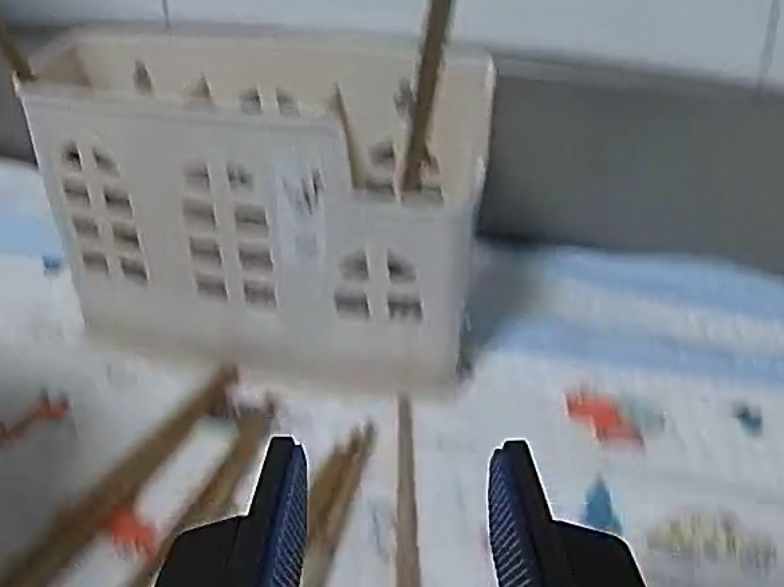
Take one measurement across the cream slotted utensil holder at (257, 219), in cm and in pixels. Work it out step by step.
Physical size ≈ 15.0 cm
Edge pixels: (222, 361), (263, 32)
Size in the image = √((263 − 222)² + (361 − 32)²) = 332 px
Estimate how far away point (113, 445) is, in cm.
34.6
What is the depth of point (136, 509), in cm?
31.8
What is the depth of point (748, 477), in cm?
33.2
